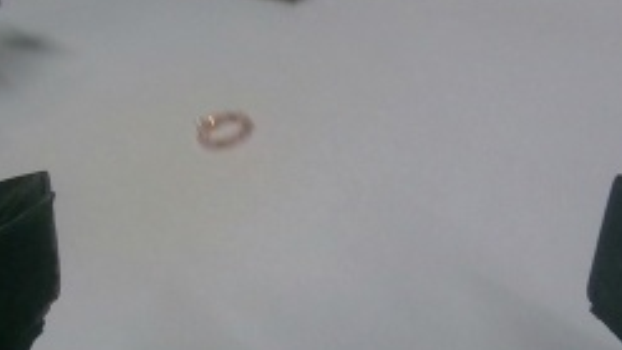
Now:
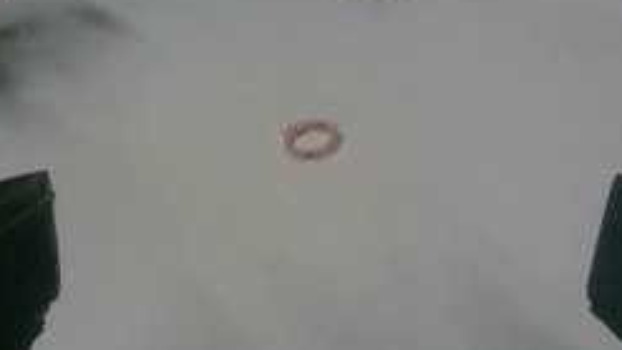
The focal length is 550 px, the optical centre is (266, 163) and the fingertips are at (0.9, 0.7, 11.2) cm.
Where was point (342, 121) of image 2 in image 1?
[253, 111]
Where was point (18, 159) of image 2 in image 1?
out of view
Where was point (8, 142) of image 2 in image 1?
out of view
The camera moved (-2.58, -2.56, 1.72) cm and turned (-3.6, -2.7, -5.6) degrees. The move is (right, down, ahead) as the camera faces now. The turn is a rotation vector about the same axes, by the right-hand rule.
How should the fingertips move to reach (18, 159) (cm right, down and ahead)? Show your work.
In image 1: out of view, so can't triangulate
Depth by eye ≈ 28.2 cm
Right of the camera = (x - centre x) * depth / focal length = (18 - 266) * 28.2 / 550 = -12.7 cm
Down from the camera = (y - centre y) * depth / focal length = (159 - 163) * 28.2 / 550 = -0.2 cm
From the fingertips = (right, down, depth) - fingertips = (-12.7, -0.2, 28.2) - (0.9, 0.7, 11.2) = (-13.6, -0.9, 17.0) cm
Between the fingers? no
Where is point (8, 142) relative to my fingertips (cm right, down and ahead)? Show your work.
In image 1: out of view, so can't triangulate
Depth by eye ≈ 29.6 cm
Right of the camera = (x - centre x) * depth / focal length = (8 - 266) * 29.6 / 550 = -13.9 cm
Down from the camera = (y - centre y) * depth / focal length = (142 - 163) * 29.6 / 550 = -1.1 cm
From the fingertips = (right, down, depth) - fingertips = (-13.9, -1.1, 29.6) - (0.9, 0.7, 11.2) = (-14.8, -1.8, 18.4) cm
Between the fingers? no
